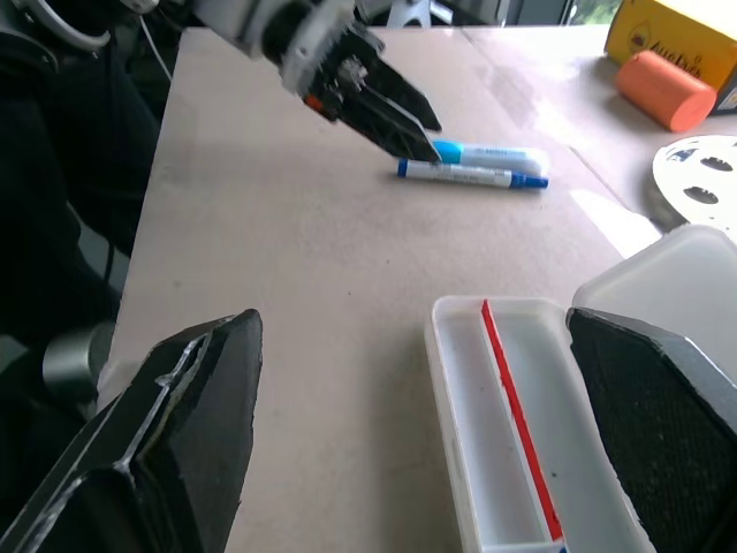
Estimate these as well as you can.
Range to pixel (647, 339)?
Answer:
3.0 inches
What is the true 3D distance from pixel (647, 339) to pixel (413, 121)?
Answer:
10.0 inches
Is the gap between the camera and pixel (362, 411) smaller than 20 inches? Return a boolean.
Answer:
True
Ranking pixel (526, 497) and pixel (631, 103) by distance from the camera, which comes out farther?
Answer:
Pixel (631, 103)
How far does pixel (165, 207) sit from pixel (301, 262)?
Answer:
4.8 inches
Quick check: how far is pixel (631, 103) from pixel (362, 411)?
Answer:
18.7 inches
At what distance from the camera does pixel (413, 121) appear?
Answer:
11.9 inches
